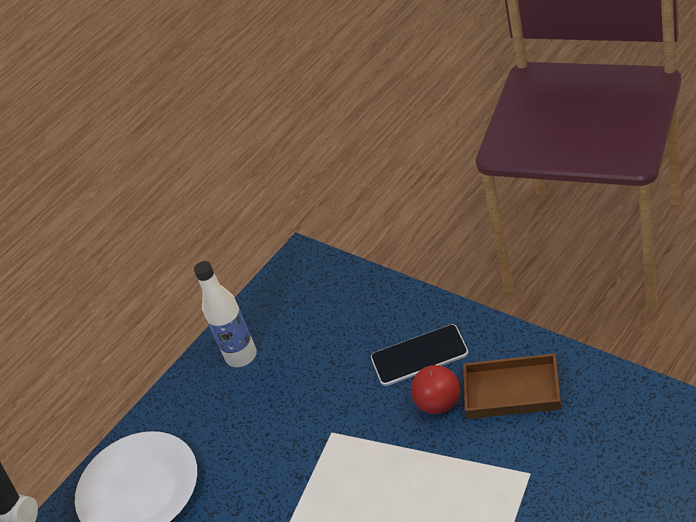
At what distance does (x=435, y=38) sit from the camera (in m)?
4.142

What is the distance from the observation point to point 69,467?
3.187 metres

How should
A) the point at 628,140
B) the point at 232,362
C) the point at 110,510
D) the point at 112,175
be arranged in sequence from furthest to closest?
the point at 112,175 → the point at 628,140 → the point at 232,362 → the point at 110,510

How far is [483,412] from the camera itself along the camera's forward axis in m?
1.980

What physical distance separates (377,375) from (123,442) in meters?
0.452

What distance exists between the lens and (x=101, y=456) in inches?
81.95

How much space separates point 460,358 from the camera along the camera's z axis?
6.831ft

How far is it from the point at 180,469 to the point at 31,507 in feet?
0.963

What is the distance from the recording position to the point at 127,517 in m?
2.003

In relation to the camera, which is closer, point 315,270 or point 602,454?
point 602,454

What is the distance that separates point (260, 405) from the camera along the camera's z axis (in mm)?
2111

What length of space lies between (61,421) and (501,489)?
1.745 metres

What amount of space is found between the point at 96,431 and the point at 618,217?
1.542m

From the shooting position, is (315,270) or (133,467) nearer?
(133,467)

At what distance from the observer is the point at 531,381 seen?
2.014m

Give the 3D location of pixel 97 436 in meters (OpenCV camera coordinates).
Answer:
(-0.667, 0.468, 3.238)

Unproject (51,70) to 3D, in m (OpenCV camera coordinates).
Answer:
(-1.105, -0.710, 4.534)
